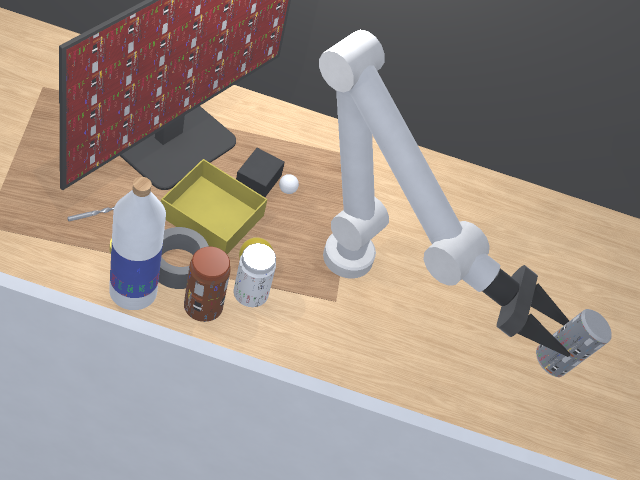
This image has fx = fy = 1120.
Q: Which is the more distant of the surface at (367, 474) and the box located at (260, 172)?
A: the box located at (260, 172)
Q: Depth estimate for the monitor located at (159, 84), please. Use m.
A: 2.11 metres
Q: How far is the jar located at (255, 275) from me, looking through this camera in m?
A: 2.02 metres
Q: nearer the camera? the can located at (575, 342) or the surface at (122, 154)
A: the can located at (575, 342)
Q: Any idea how far the monitor located at (159, 84) is from the can located at (575, 342) in m?
A: 0.89 metres
Q: Estimate the distance that separates the jar located at (255, 275) and the surface at (212, 249). Use m.
A: 0.09 metres
Q: Depth reading at the surface at (334, 220) in m?
A: 2.10 metres
Q: Please verify whether the lens is less than 3 metres from the surface at (194, 316).
A: yes
